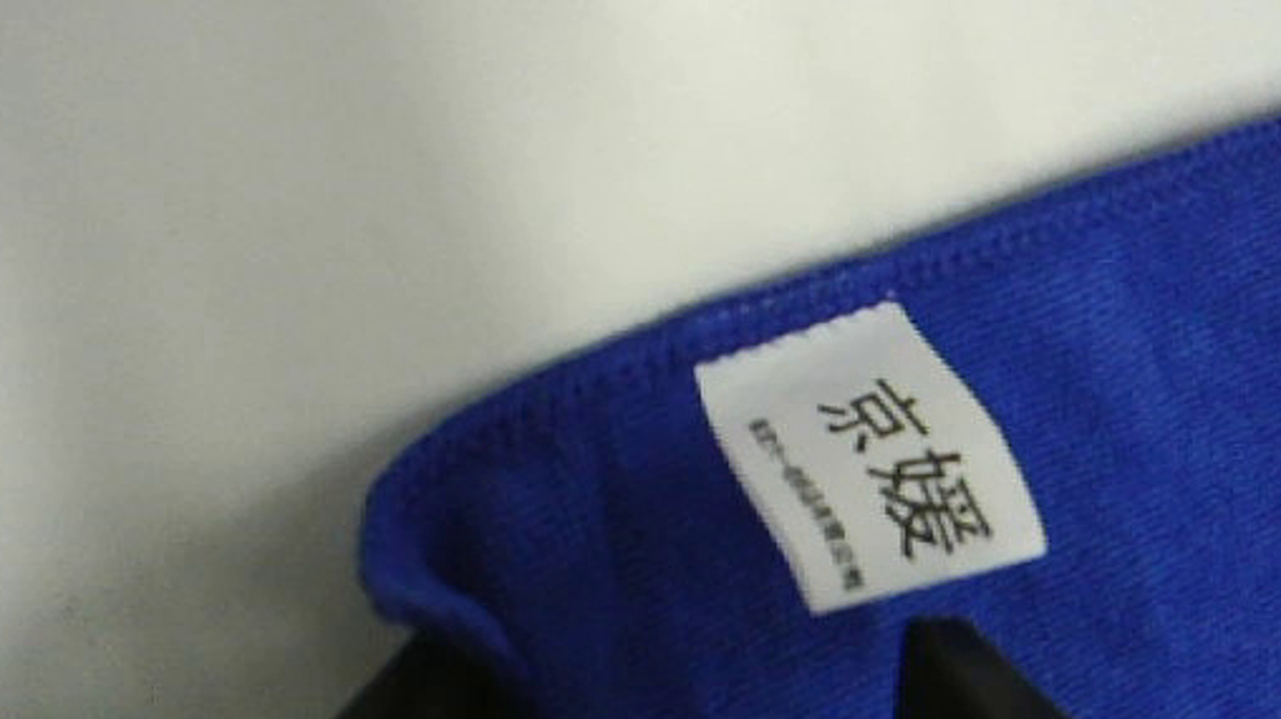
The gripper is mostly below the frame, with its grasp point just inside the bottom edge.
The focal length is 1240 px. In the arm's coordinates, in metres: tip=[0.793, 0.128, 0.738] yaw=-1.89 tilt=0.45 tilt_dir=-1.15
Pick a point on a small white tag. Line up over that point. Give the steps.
Small white tag: at (876, 467)
Spot straight below the gripper: (661, 696)
Gap right in the picture ≈ 0.022 m
Gap up in the picture ≈ 0.023 m
Picture right, in the arm's axes = (cos(yaw), sin(yaw)) = (cos(-1.89), sin(-1.89)) = (-0.314, -0.949)
Picture up, in the arm's axes = (-sin(yaw), cos(yaw)) = (0.949, -0.314)
Move = gap right * picture right + gap up * picture up = 0.022 * (-0.314, -0.949) + 0.023 * (0.949, -0.314) = (0.015, -0.028) m
Target = tip + move = (0.793, 0.128) + (0.015, -0.028) = (0.808, 0.100) m
Length of the move = sqrt(0.015^2 + (-0.028)^2) = 0.032 m
Lined up to begin with (within 0.02 m)? 0.032 >= 0.02, so no
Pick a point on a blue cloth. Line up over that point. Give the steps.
Blue cloth: at (1224, 344)
Spot straight below the gripper: (661, 696)
Gap right in the picture ≈ 0.074 m
Gap up in the picture ≈ 0.036 m
Picture right, in the arm's axes = (cos(yaw), sin(yaw)) = (cos(-1.89), sin(-1.89)) = (-0.314, -0.949)
Picture up, in the arm's axes = (-sin(yaw), cos(yaw)) = (0.949, -0.314)
Move = gap right * picture right + gap up * picture up = 0.074 * (-0.314, -0.949) + 0.036 * (0.949, -0.314) = (0.011, -0.082) m
Target = tip + move = (0.793, 0.128) + (0.011, -0.082) = (0.804, 0.046) m
Length of the move = sqrt(0.011^2 + (-0.082)^2) = 0.083 m
Lined up to begin with (within 0.02 m)? 0.083 >= 0.02, so no
